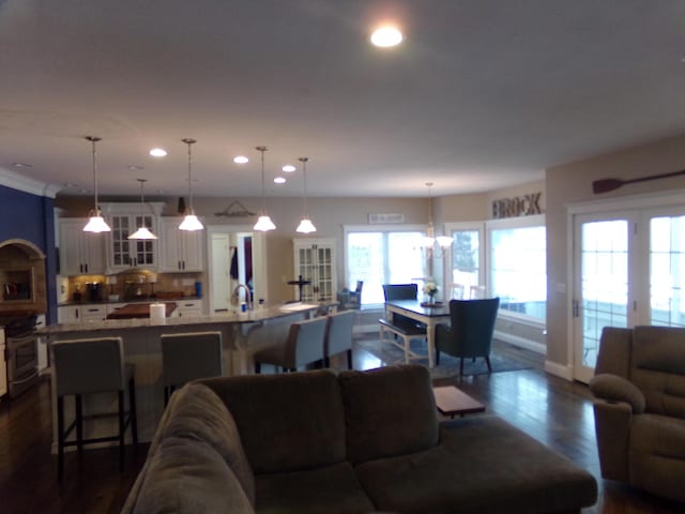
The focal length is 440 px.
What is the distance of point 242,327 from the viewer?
13.4 ft

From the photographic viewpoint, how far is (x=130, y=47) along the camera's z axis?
6.92 feet

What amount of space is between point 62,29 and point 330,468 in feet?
8.16

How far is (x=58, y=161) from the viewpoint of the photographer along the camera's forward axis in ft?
14.9

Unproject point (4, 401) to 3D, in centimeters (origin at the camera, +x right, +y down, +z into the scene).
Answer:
(-382, 163, 500)

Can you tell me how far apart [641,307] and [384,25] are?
417 centimetres

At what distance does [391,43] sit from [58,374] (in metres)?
3.28

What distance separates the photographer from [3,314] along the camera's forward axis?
18.7 feet

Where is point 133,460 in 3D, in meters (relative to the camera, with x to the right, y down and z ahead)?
(-1.68, 1.64, 3.56)

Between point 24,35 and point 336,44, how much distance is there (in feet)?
4.62

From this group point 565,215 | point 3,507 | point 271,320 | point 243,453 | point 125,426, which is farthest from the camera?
point 565,215

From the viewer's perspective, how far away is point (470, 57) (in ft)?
7.55

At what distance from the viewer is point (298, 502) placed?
206 centimetres

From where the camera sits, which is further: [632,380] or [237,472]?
[632,380]

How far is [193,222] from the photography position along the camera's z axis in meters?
4.20

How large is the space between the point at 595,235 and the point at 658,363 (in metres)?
2.27

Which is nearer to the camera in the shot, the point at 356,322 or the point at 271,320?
the point at 271,320

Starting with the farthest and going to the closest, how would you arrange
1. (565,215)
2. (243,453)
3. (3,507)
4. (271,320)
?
(565,215), (271,320), (3,507), (243,453)

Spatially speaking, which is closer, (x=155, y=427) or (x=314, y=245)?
(x=155, y=427)

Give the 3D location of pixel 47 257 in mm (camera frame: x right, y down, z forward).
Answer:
(-4172, 8, 6258)

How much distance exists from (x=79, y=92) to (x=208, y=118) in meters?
0.82

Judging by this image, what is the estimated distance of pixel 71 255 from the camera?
7086 mm

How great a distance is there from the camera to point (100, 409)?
12.7 ft
